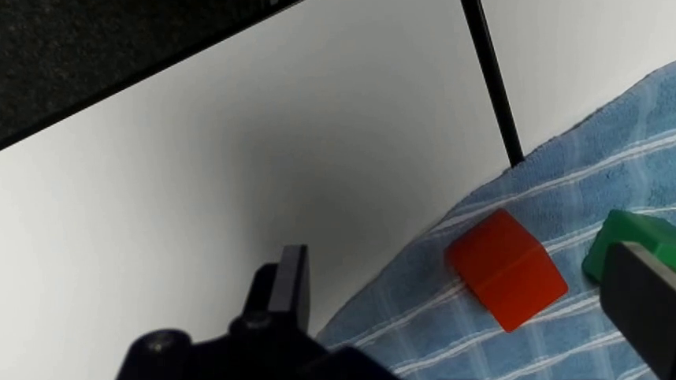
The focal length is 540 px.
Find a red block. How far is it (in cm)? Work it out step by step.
Location: (498, 258)
Edge pixels: (473, 228), (541, 310)
Apparent size = √((541 - 473)² + (310 - 228)²) = 107 px
Real size ≈ 6.8 cm
Distance from the camera = focal length · real size / apparent size = 540 · 6.8 / 107 = 34.3 cm
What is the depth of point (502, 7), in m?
0.311
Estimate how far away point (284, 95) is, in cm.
31.3
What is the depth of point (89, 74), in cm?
98.2
